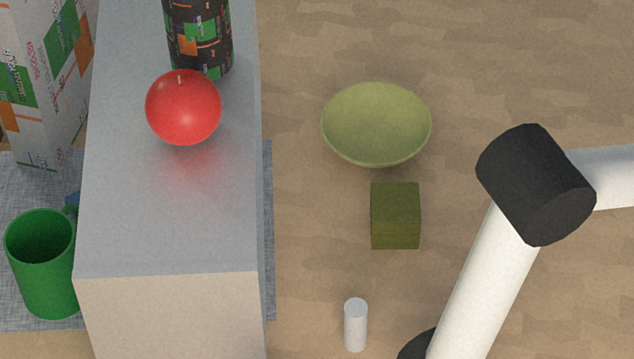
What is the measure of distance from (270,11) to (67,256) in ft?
1.780

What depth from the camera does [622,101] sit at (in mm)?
1592

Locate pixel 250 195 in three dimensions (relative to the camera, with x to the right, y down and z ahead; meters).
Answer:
(-0.068, 0.016, 1.224)

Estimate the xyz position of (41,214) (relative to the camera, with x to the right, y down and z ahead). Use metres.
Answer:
(-0.310, 0.039, 1.360)

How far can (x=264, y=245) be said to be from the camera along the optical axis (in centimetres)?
144.4

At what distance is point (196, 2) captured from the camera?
1225 mm

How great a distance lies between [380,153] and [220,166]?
13.45 inches

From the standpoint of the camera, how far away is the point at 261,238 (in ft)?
4.748

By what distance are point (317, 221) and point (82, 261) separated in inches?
14.92

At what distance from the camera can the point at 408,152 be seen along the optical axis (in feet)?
5.000

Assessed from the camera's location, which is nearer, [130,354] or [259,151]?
[130,354]

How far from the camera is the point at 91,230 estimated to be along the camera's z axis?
1199mm

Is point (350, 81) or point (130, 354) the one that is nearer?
point (130, 354)

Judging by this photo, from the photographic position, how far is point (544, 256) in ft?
4.722

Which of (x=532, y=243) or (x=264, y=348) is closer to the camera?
(x=532, y=243)

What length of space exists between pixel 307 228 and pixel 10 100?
387 mm

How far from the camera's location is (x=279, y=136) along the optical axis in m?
1.563
